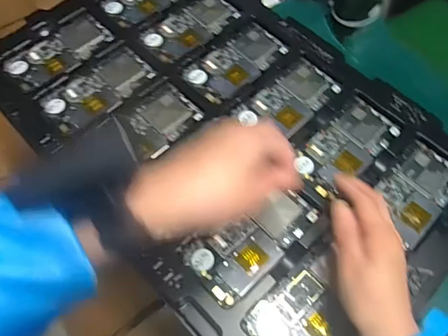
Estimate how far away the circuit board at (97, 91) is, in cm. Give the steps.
Edge pixels: (49, 122), (143, 60)
Actual size ≈ 13.1 cm
Size in pixels = √((143 - 49)² + (122 - 60)²) = 113 px
Focal length ≈ 390 px
Distance = focal length × actual size / size in pixels = 390 × 13.1 / 113 = 45.2 cm
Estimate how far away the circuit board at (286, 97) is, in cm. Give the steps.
Edge pixels: (239, 120), (306, 59)
Actual size ≈ 10.6 cm
Size in pixels = √((306 - 239)² + (120 - 59)²) = 91 px
Distance = focal length × actual size / size in pixels = 390 × 10.6 / 91 = 45.4 cm
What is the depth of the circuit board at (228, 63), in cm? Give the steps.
Edge pixels: (198, 92), (273, 36)
Actual size ≈ 11.5 cm
Size in pixels = √((273 - 198)² + (92 - 36)²) = 94 px
Distance = focal length × actual size / size in pixels = 390 × 11.5 / 94 = 47.7 cm
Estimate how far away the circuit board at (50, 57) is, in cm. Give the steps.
Edge pixels: (15, 84), (97, 21)
Actual size ≈ 12.8 cm
Size in pixels = √((97 - 15)² + (84 - 21)²) = 103 px
Distance = focal length × actual size / size in pixels = 390 × 12.8 / 103 = 48.5 cm
